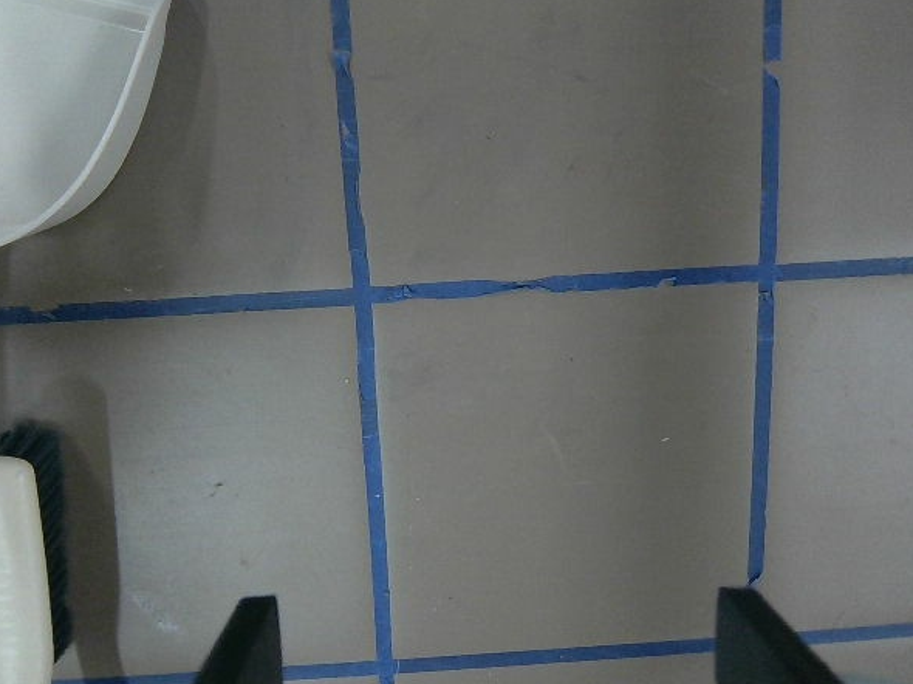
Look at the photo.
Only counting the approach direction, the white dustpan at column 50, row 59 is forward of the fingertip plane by 24.8 cm.
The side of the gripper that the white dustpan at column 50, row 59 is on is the left.
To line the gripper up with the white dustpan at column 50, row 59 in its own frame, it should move 22.3 cm left and 18.8 cm up.
